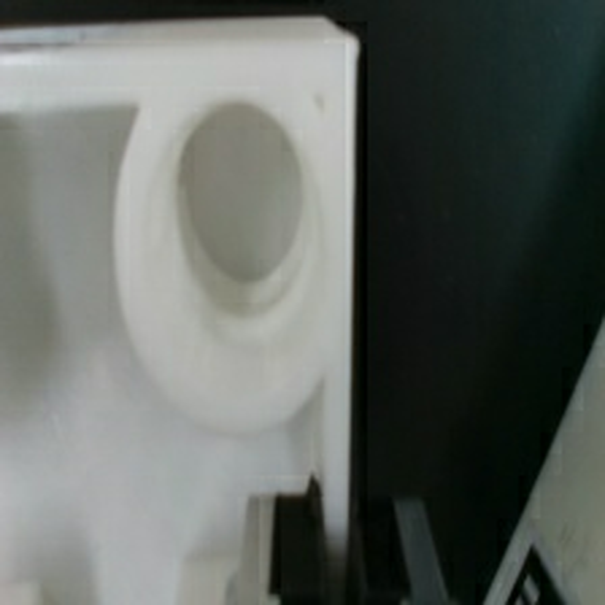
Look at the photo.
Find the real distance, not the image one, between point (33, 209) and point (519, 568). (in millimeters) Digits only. 148
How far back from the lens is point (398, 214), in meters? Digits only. 0.107
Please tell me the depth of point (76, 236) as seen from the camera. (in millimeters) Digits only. 105
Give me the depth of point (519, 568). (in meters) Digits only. 0.134
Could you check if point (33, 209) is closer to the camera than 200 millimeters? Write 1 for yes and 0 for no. 1
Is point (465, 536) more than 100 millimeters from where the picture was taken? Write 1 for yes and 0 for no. 1
